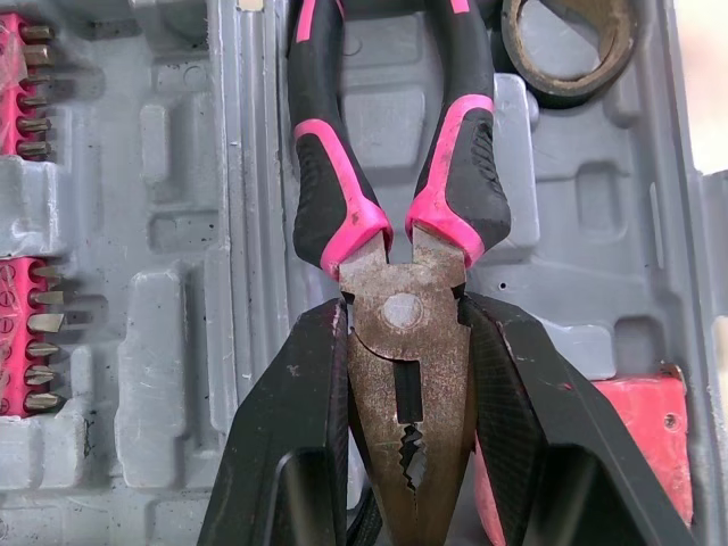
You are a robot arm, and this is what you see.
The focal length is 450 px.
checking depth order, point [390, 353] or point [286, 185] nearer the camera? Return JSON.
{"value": "point [390, 353]"}
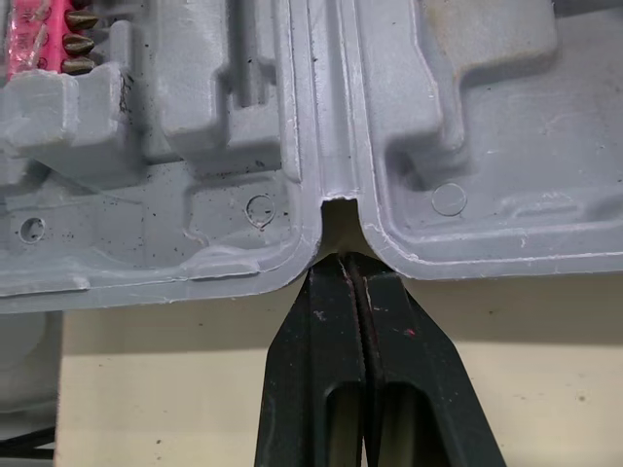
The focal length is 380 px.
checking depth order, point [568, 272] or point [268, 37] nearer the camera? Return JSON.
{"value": "point [568, 272]"}
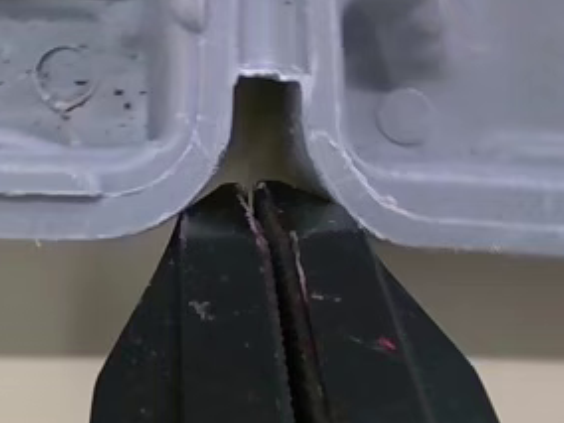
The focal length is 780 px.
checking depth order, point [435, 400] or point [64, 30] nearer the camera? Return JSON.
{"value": "point [435, 400]"}
